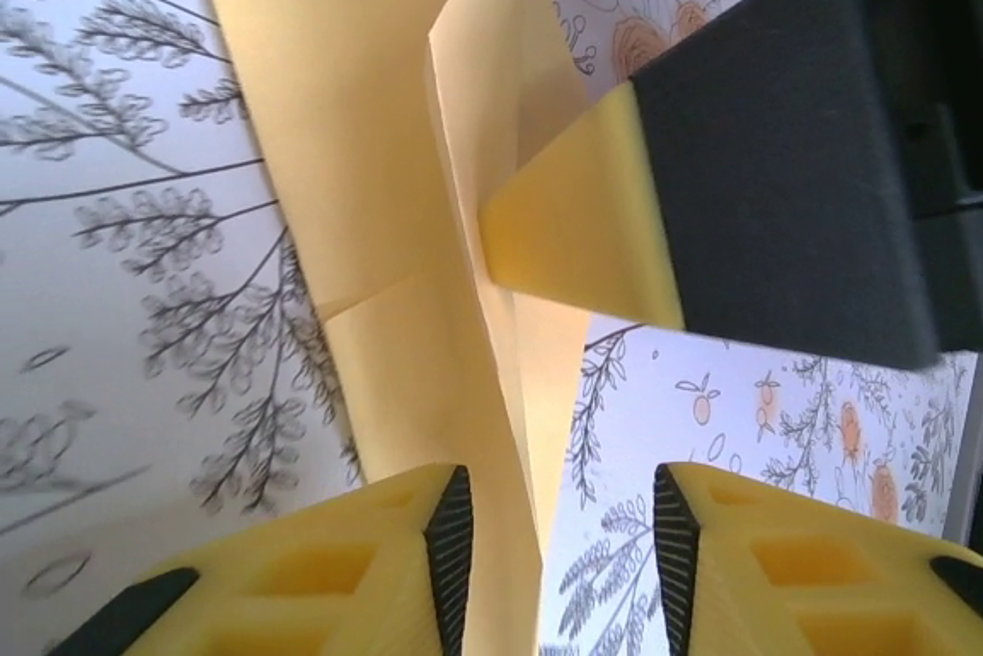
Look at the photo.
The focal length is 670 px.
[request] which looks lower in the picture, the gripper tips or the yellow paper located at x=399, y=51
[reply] the gripper tips
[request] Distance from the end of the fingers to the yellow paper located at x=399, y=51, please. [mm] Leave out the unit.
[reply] 90
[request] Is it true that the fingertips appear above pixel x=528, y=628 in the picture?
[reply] yes
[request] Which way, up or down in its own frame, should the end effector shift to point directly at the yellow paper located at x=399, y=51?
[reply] up
